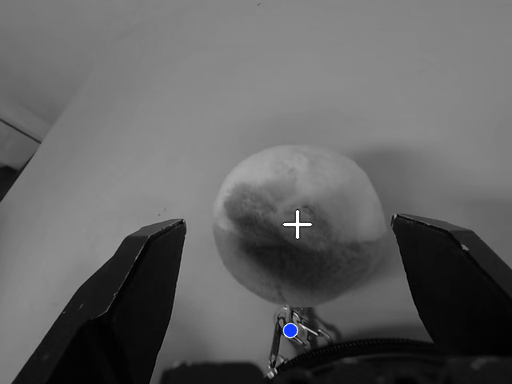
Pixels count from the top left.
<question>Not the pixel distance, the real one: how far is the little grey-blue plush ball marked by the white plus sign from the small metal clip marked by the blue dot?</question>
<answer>6.8 cm</answer>
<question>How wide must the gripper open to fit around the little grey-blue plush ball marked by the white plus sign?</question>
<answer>6.2 cm</answer>
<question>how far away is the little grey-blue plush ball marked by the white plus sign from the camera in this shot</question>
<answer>10.2 cm</answer>
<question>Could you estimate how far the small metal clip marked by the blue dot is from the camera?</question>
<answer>14.4 cm</answer>
